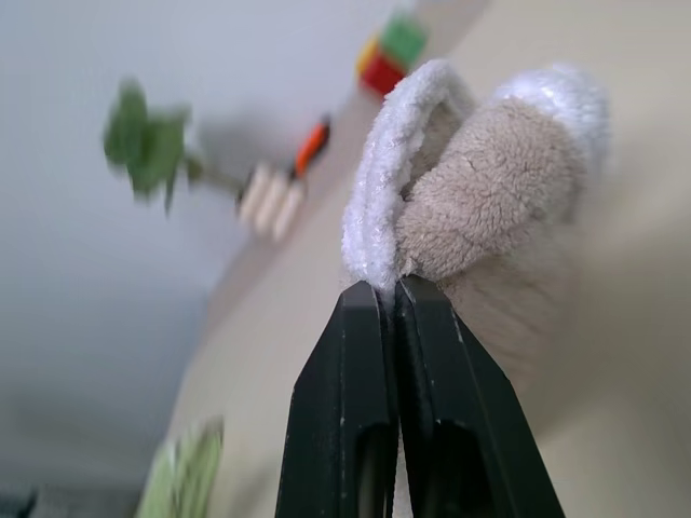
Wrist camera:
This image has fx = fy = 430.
Query: Please identify which of the spot at pixel x=430, y=261 and the spot at pixel x=271, y=190 is nearest the camera. Reply in plain English.
Result: Should be the spot at pixel x=430, y=261.
Query: Does the camera see the towel near x=486, y=194 from a shorter distance than the spot at pixel x=360, y=314? Yes or no?
Result: no
Query: What is the true 3D distance from the towel near x=486, y=194 to the spot at pixel x=430, y=261? A rough figure will do. Reply in plain English.
Result: The distance is about 2 centimetres.
Query: Is it the case that the spot at pixel x=546, y=79 lies farther from the camera than the spot at pixel x=315, y=131? Yes or no?
Result: no
Query: When you look at this photo, can you tell me which of the two, the spot at pixel x=478, y=300 or the spot at pixel x=301, y=220, is positioned farther away from the camera that took it? Reply in plain English.
Result: The spot at pixel x=301, y=220.
Query: need distance the spot at pixel x=360, y=314 to the spot at pixel x=271, y=190
A rough figure will do. Reply in plain English.
Result: Around 57 centimetres, point to point.
Query: How distant is the spot at pixel x=315, y=131 from the spot at pixel x=478, y=300? A rough figure will do. Reply in plain English.
Result: That's roughly 60 centimetres.
